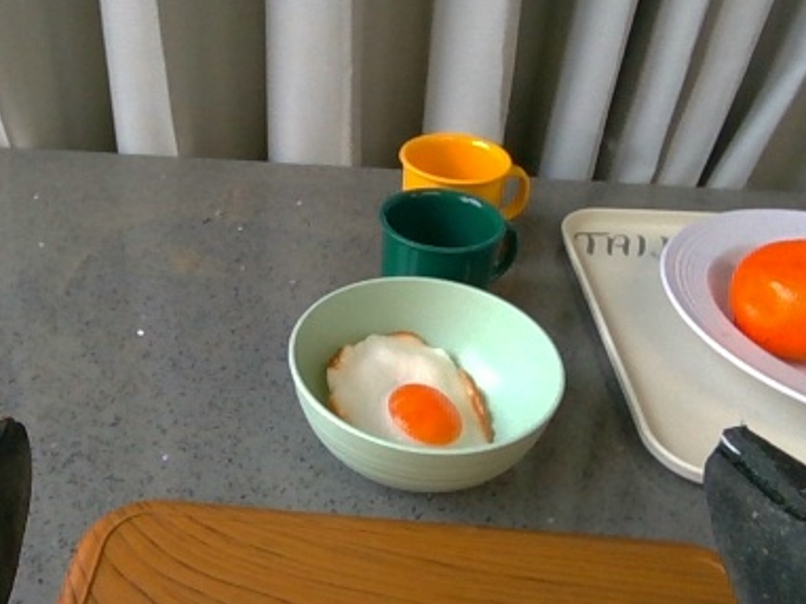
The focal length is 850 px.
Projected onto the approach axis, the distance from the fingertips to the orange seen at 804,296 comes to 30.7 cm.
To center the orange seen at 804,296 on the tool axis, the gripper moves 27.2 cm to the right and 16.8 cm down.
